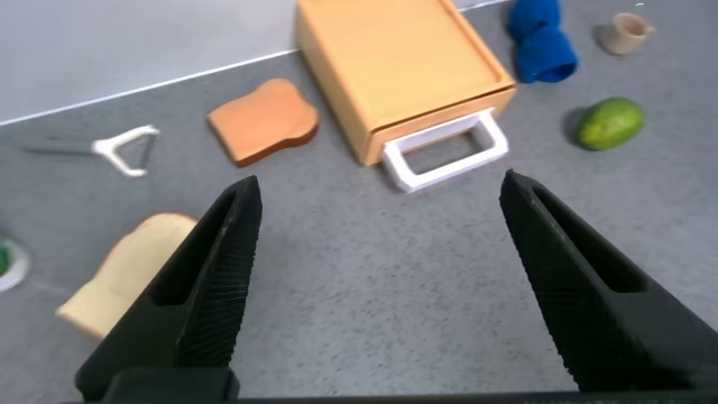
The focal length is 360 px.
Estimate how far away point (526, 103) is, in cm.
52.1
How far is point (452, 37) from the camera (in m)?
0.455
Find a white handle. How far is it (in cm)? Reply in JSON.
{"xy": [477, 122], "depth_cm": 44.9}
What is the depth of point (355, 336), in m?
0.363
